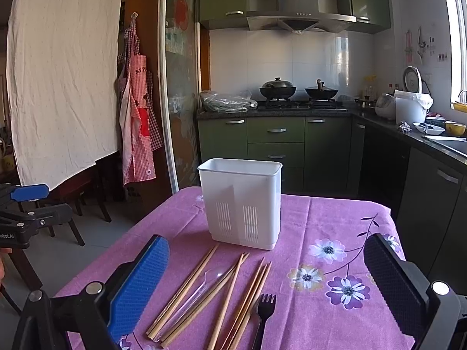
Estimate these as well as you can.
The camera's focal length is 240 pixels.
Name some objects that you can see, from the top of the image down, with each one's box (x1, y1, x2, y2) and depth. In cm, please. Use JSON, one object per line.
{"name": "red checkered apron", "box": [120, 40, 156, 184], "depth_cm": 128.6}
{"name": "black wok", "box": [260, 87, 296, 99], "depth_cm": 198.1}
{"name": "black wok", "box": [305, 88, 338, 100], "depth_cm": 200.4}
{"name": "white plastic container", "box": [394, 90, 433, 126], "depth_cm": 118.7}
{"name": "yellow bowl", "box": [445, 121, 466, 137], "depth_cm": 102.3}
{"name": "white plastic container", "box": [198, 158, 282, 250], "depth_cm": 40.5}
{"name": "wooden chopstick", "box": [147, 243, 220, 340], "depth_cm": 28.7}
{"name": "wooden chopstick", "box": [159, 265, 235, 348], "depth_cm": 27.1}
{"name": "clear plastic spoon", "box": [154, 267, 227, 341], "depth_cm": 36.6}

